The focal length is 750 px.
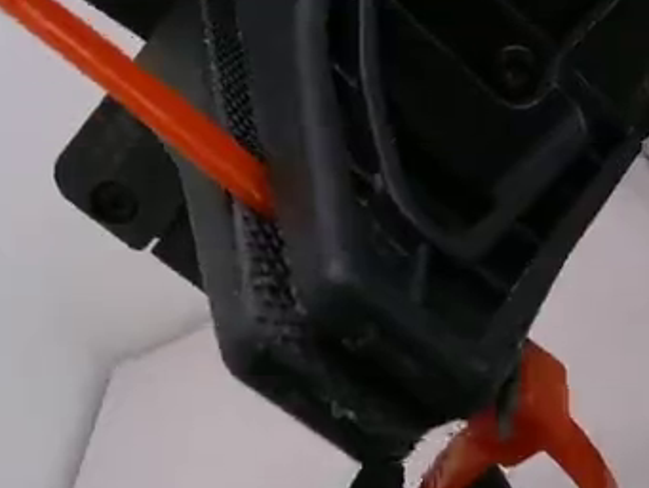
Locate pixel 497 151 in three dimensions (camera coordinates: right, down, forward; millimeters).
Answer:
(24, -13, 99)

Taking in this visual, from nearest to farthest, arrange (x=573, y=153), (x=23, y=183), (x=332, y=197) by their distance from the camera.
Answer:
(x=332, y=197)
(x=573, y=153)
(x=23, y=183)

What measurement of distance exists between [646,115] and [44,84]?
77.9 cm

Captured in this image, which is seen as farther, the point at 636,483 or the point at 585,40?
the point at 636,483

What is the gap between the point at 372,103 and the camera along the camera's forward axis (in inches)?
2.58

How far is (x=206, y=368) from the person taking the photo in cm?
85.0

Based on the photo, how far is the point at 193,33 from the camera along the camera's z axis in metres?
0.09

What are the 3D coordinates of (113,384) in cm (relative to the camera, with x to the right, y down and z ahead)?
(-24.5, 16.4, 92.1)

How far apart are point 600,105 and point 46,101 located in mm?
790

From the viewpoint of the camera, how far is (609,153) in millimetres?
95

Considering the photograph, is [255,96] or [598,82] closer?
[255,96]

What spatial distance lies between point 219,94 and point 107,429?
2.659 feet

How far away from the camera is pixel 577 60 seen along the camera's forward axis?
0.11 metres

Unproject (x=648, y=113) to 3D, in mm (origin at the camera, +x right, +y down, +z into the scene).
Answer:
(52, -21, 114)

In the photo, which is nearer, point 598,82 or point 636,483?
point 598,82

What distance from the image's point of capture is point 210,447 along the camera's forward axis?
2.346 feet

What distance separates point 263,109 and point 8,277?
852 millimetres

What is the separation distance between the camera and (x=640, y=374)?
53.6cm

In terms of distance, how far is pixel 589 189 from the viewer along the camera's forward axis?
0.09 meters

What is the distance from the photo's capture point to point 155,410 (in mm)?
819

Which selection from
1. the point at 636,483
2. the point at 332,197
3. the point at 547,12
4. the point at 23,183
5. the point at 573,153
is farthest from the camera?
the point at 23,183

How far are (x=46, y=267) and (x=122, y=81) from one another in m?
0.88
